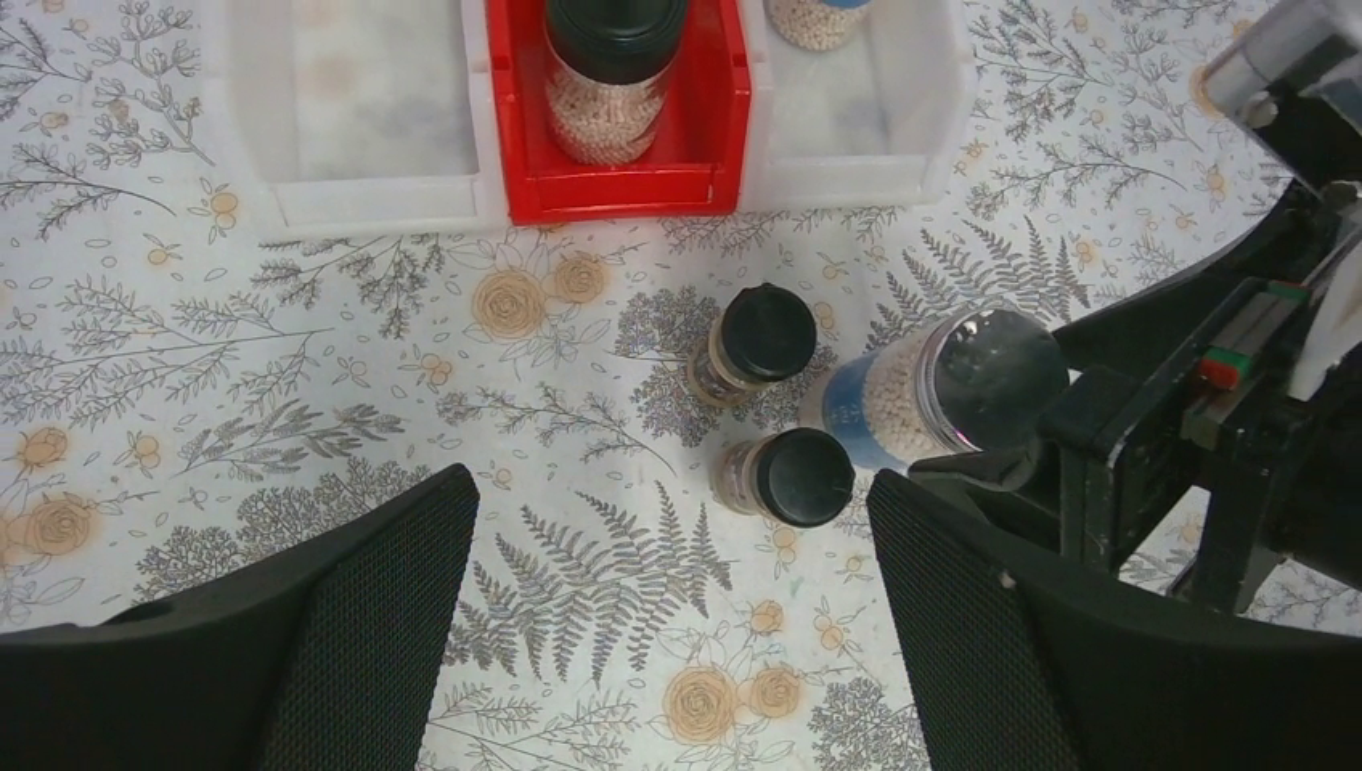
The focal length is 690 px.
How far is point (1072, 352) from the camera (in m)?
0.264
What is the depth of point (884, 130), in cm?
42.5
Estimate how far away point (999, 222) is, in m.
0.432
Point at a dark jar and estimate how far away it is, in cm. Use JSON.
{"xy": [754, 352], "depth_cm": 28.5}
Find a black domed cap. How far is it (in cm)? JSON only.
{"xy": [612, 36], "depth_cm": 28.6}
